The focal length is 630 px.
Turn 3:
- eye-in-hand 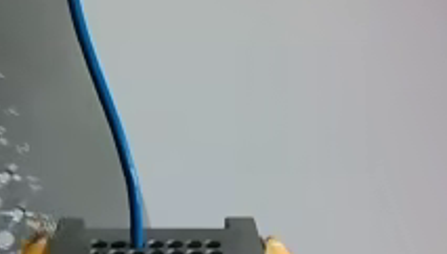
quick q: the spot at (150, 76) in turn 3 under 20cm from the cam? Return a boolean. False
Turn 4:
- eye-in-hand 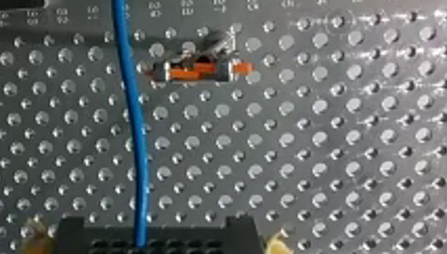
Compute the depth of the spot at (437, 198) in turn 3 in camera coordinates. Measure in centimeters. 41.5cm
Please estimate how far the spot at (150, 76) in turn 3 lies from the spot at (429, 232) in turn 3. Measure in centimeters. 20.0cm
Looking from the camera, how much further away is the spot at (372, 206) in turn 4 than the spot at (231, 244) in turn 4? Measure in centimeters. 29.0cm
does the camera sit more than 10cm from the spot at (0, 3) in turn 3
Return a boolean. True
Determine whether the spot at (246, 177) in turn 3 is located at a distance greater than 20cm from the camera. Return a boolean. True
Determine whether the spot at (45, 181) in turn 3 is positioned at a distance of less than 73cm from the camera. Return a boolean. True
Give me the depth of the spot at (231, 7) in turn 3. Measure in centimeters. 38.2cm
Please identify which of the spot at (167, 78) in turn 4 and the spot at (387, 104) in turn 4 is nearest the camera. The spot at (167, 78) in turn 4
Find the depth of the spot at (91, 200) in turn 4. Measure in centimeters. 42.1cm
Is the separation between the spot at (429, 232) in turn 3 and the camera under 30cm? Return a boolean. False
